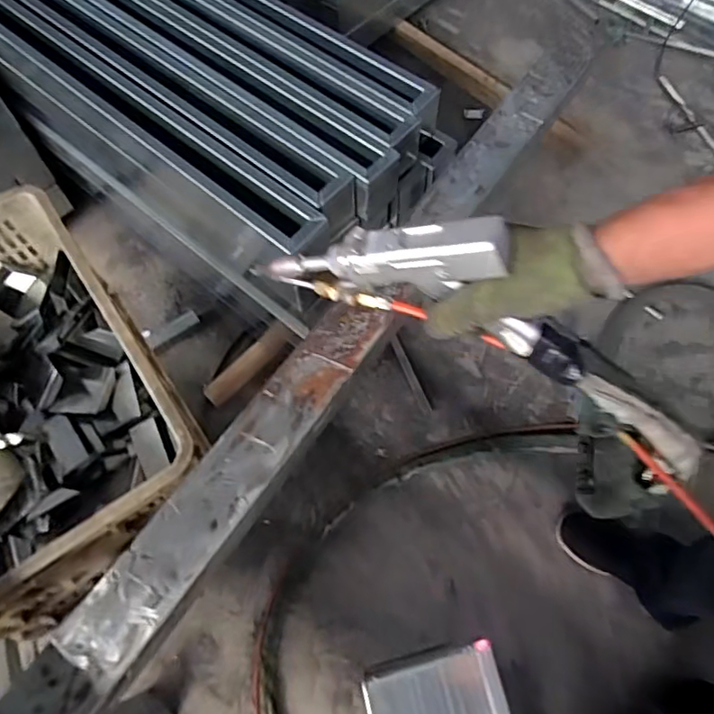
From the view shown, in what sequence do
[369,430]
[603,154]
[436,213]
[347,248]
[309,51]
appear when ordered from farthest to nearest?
1. [603,154]
2. [369,430]
3. [309,51]
4. [436,213]
5. [347,248]

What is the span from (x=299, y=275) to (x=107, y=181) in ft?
3.04

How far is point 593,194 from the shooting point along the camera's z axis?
171.3 centimetres

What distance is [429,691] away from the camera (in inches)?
17.29

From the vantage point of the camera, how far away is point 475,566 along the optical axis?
4.008 feet

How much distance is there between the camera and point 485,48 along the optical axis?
1.91 m

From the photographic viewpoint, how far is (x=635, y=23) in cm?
186.2

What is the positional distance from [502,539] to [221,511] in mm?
777

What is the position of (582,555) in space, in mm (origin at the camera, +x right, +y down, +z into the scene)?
(459, 391, 1186)

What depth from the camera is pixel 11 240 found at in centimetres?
89.1

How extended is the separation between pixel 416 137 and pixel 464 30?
126.4cm

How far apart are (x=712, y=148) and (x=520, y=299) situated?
164.9cm

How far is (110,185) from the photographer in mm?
1240

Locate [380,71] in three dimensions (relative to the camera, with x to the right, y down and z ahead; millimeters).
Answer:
(42, -494, 919)

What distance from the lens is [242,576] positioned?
1.24 metres

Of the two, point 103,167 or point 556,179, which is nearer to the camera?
point 103,167

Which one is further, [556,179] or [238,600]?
[556,179]

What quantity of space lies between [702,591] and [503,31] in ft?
6.16

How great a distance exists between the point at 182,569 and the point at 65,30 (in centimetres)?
92.8

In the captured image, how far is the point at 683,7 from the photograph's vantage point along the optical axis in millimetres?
1846

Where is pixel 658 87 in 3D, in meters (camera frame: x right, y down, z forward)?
(1.039, -0.927, 1.803)

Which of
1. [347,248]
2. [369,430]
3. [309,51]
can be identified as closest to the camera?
[347,248]

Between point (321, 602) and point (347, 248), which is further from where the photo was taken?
point (321, 602)
